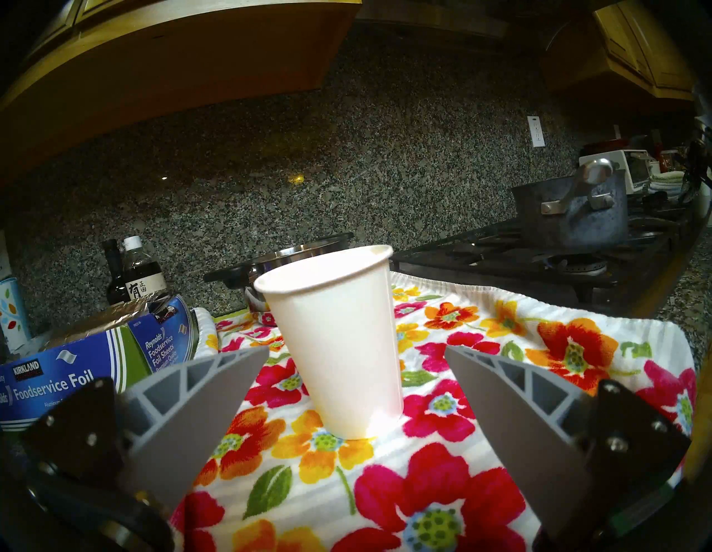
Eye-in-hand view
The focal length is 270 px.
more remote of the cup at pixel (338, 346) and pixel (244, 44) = Pixel (244, 44)
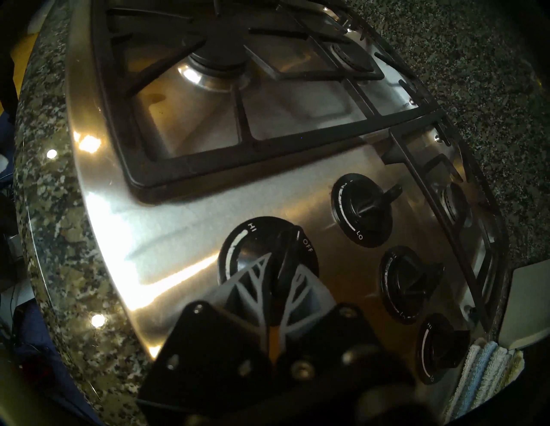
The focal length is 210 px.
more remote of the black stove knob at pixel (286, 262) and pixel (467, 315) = Pixel (467, 315)
